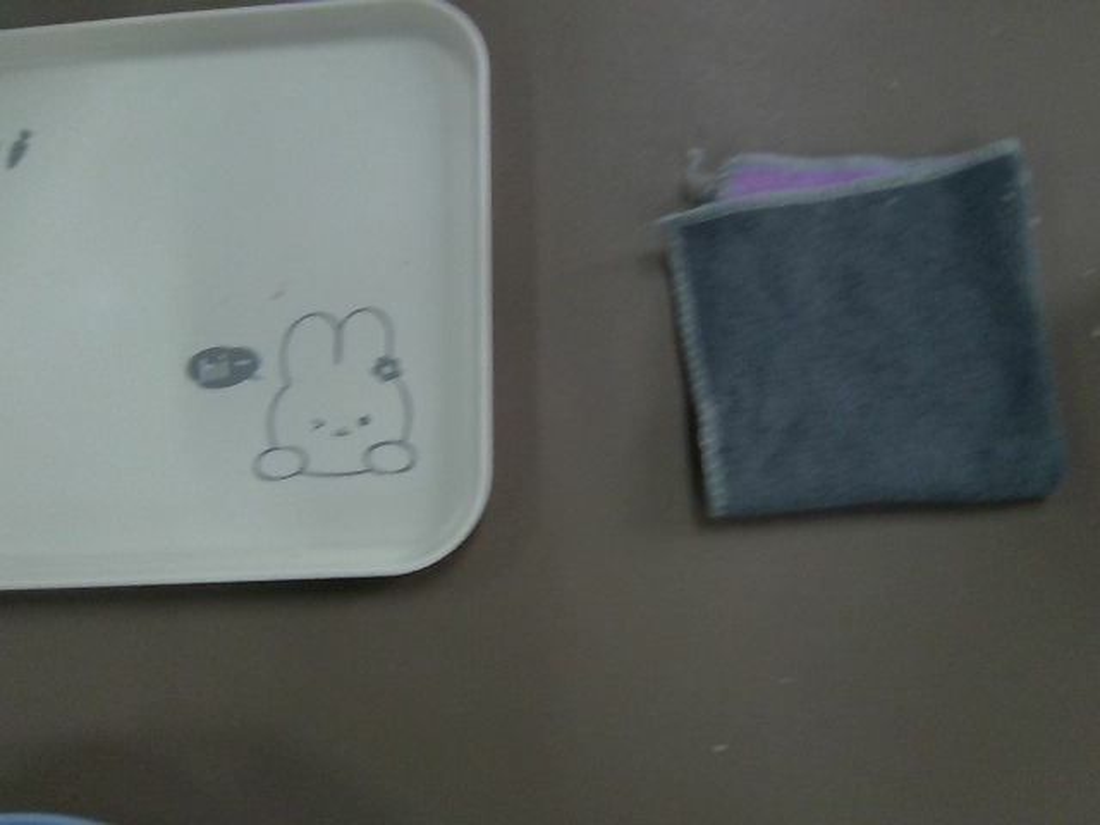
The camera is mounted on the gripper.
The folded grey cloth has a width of 122 mm.
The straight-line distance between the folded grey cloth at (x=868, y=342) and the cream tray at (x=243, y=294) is 231 mm.
